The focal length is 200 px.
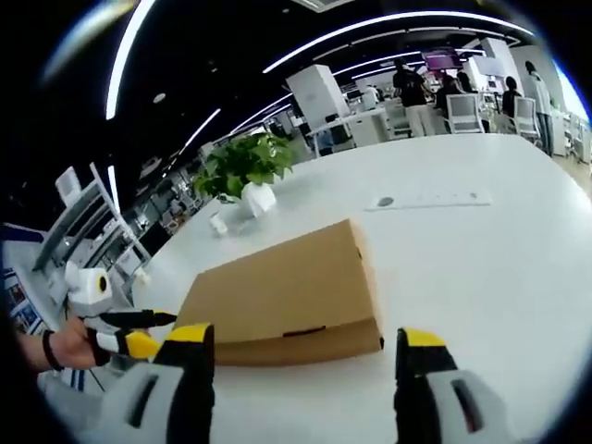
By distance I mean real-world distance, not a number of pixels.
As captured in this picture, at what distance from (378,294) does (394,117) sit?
9.734 ft

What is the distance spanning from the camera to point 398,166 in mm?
540

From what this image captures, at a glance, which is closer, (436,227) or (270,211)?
(436,227)

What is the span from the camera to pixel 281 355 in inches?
7.43

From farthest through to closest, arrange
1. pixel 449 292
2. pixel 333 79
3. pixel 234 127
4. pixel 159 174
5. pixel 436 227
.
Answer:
pixel 234 127
pixel 159 174
pixel 333 79
pixel 436 227
pixel 449 292

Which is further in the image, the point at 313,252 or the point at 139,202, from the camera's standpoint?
the point at 139,202

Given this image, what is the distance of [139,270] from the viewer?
2.730 ft

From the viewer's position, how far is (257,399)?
0.186 m

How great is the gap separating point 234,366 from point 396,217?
1.303ft

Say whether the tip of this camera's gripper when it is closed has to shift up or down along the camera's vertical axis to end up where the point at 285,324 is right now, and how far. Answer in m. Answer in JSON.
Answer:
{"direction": "down", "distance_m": 0.023}

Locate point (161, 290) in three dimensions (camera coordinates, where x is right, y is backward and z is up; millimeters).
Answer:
(-573, -603, -210)

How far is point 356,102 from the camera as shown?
4.166m

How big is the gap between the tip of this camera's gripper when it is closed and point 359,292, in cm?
4.8

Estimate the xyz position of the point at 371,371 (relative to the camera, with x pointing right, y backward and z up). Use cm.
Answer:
(7.4, -17.1, -14.8)

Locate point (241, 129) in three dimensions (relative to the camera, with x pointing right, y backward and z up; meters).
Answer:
(-2.040, -5.369, 3.511)

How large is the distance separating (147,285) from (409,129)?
3.330 meters

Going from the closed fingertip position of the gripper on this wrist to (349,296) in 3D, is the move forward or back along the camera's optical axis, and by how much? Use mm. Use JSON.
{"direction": "forward", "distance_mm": 34}

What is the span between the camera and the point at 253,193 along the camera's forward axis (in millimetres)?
648

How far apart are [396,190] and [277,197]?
1.615 ft

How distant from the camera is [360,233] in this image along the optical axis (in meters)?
0.372

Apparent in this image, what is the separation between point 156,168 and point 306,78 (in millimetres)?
5131

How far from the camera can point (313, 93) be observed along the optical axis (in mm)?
4099

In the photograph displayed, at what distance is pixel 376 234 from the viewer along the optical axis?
1.146 feet

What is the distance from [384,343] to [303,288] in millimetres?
118

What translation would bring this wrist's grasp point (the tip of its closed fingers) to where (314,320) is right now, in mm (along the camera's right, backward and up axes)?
(-3, -29, -15)

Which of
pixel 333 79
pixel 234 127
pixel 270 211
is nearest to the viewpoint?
pixel 270 211

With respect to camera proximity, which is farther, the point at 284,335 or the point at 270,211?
the point at 270,211
